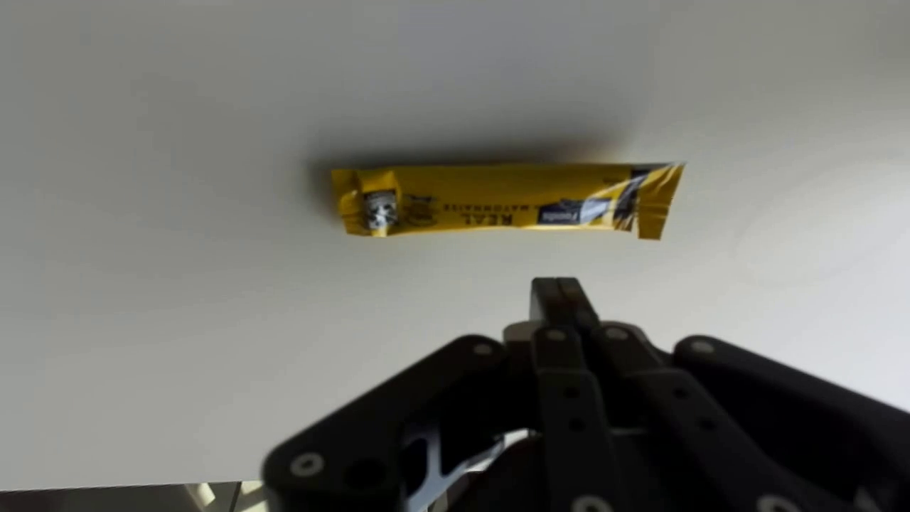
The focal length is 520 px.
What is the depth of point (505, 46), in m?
0.141
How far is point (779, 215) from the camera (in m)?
0.200
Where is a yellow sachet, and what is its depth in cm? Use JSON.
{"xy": [532, 196], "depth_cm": 16.1}
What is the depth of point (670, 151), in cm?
17.2
